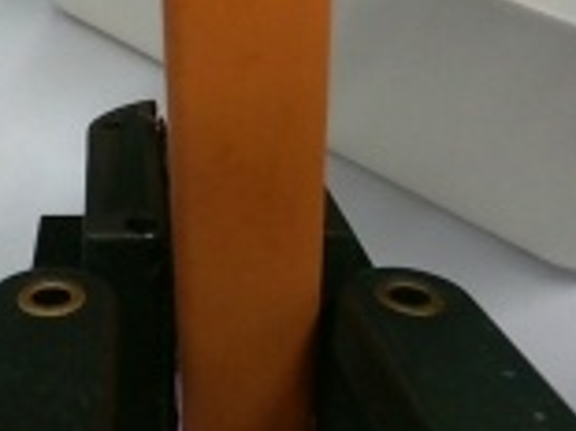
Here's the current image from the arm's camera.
As far as I can tell, pixel (418, 339) is 7.3 cm from the camera.
Taking depth into account, pixel (76, 79) and pixel (183, 429) are 28.0 cm apart.
Between pixel (507, 217) and pixel (343, 380), the one more in the foreground is pixel (343, 380).
Seen from the camera, of pixel (76, 79) and pixel (221, 65) the further one is pixel (76, 79).
From the viewpoint of this photo, pixel (224, 65) is 6.7 cm away.
The camera sees pixel (183, 429) at a depth of 8.5 cm.
